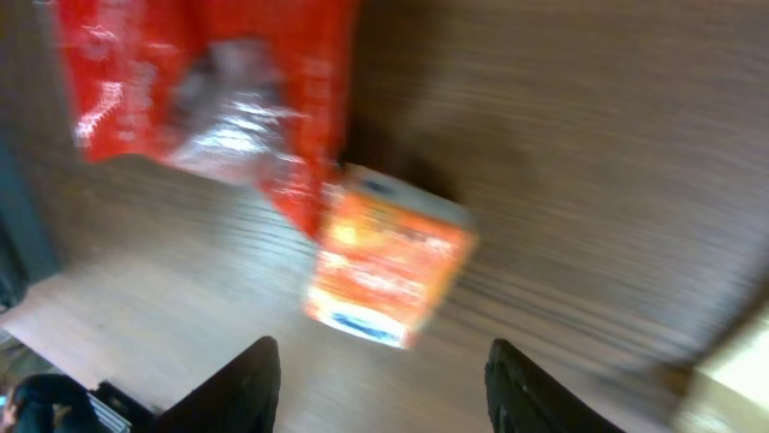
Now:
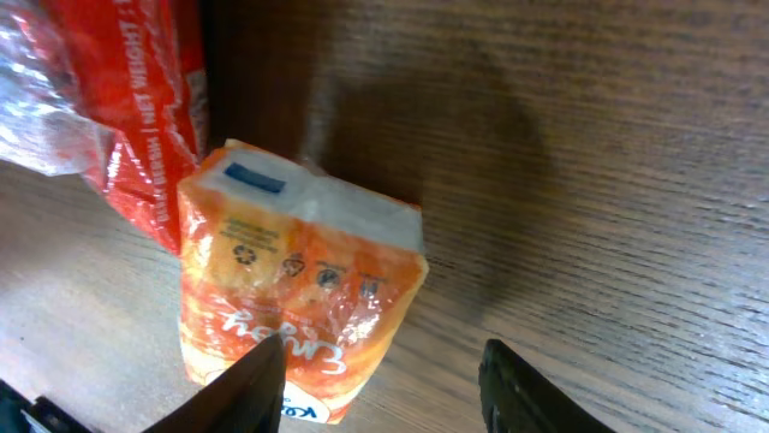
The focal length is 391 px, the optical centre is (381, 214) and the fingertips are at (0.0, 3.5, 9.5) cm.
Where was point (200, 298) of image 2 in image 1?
[342, 255]
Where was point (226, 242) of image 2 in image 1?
[366, 221]
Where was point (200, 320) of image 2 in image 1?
[337, 270]
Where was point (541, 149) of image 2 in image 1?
[534, 173]
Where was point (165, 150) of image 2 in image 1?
[325, 171]
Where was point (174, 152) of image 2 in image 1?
[329, 171]
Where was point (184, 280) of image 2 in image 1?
[330, 246]
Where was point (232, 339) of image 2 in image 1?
[354, 284]
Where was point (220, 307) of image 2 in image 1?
[354, 261]
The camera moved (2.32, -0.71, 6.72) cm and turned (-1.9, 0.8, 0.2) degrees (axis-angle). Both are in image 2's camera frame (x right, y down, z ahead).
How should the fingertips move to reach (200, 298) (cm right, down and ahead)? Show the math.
In image 1: (342, 255)
Lens distortion: small
With the camera's turn undone = (342, 255) rotated by (1.9, -0.8, -0.2) degrees = (337, 242)
Shift in x = 337 - 200 = 137 px
Pixels from centre = 337 - 381 = -44 px
Depth = (focal length * move right - pixels from centre * move ahead) / shift = (391 * 2.32 - (-44) * 6.72) / 137 = (907.12 - (-295.68)) / 137 = 1202.8 / 137 = 8.8 cm
Right of the camera = (x - centre x) * depth / focal length = (200 - 381) * 8.8 / 391 = -4.1 cm
Down from the camera = (y - centre y) * depth / focal length = (298 - 214) * 8.8 / 391 = 1.9 cm
From the fingertips = (right, down, depth) - fingertips = (-4.1, 1.9, 8.8) - (0.0, 3.5, 9.5) = (-4.1, -1.6, -0.7) cm
Would closing now pinch that exact spot? maybe
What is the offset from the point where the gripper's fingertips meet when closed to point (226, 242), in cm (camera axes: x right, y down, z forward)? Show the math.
In image 1: (366, 221)
Lens distortion: small
With the camera's turn undone = (366, 221) rotated by (1.9, -0.8, -0.2) degrees = (361, 208)
Shift in x = 361 - 226 = 135 px
Pixels from centre = 361 - 381 = -20 px
Depth = (focal length * move right - pixels from centre * move ahead) / shift = (391 * 2.32 - (-20) * 6.72) / 135 = (907.12 - (-134.4)) / 135 = 1041.52 / 135 = 7.7 cm
Right of the camera = (x - centre x) * depth / focal length = (226 - 381) * 7.7 / 391 = -3.1 cm
Down from the camera = (y - centre y) * depth / focal length = (242 - 214) * 7.7 / 391 = 0.6 cm
From the fingertips = (right, down, depth) - fingertips = (-3.1, 0.6, 7.7) - (0.0, 3.5, 9.5) = (-3.1, -2.9, -1.8) cm
Would closing now pinch that exact spot? no
